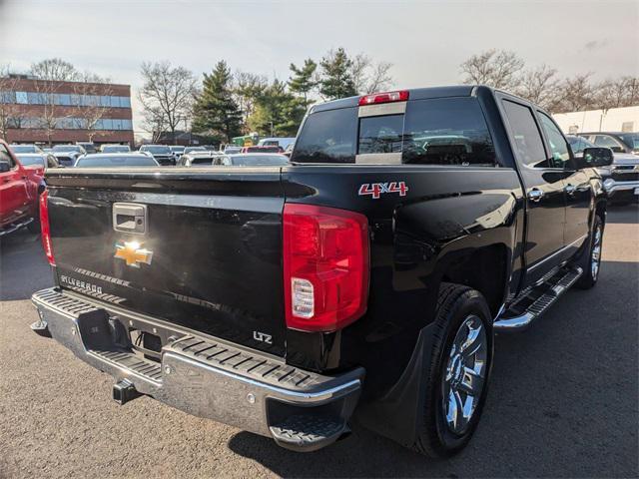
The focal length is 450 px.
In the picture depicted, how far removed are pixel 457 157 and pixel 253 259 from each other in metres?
2.00

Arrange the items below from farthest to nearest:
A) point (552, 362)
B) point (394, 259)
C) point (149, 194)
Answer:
point (552, 362) > point (149, 194) > point (394, 259)

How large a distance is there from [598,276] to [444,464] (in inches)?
196

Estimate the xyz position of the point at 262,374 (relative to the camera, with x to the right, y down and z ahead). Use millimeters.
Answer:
(-238, 560, 1850)

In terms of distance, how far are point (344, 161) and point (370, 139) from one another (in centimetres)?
34

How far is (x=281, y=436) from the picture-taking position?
1.78 m

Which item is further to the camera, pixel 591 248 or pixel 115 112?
pixel 115 112

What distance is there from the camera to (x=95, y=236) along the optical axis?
2.69 metres

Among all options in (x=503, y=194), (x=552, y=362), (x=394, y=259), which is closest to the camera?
(x=394, y=259)

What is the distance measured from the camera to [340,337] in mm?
1873

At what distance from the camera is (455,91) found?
3.38 metres

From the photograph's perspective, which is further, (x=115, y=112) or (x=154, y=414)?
(x=115, y=112)

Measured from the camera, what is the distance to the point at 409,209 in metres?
2.02

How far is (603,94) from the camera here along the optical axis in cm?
5450

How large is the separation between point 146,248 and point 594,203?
16.2 ft

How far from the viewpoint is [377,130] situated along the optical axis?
3.75 m

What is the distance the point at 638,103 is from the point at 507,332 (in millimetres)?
64779

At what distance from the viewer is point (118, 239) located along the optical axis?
2.54m

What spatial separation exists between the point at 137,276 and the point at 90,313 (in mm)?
381

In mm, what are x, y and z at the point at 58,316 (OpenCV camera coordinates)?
(-1544, 458, 2641)

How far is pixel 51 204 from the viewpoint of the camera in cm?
297

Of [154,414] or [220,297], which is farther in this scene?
[154,414]

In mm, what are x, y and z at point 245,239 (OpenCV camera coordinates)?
(-329, -2, 1975)
